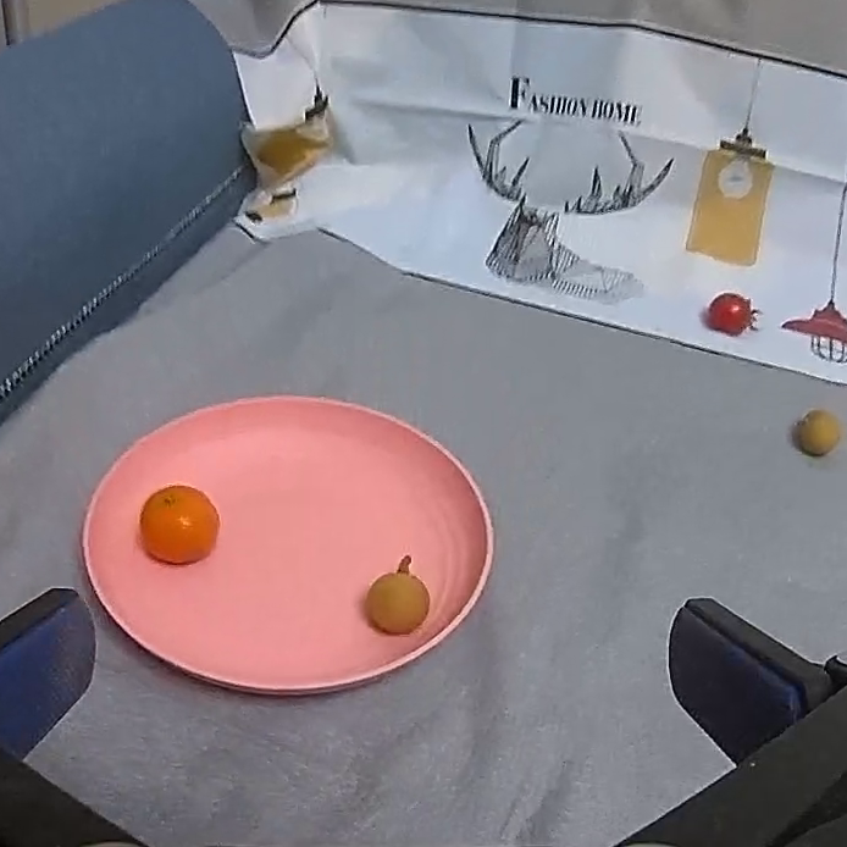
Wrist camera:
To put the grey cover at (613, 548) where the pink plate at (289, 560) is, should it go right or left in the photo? left
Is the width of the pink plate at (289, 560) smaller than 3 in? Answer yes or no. no
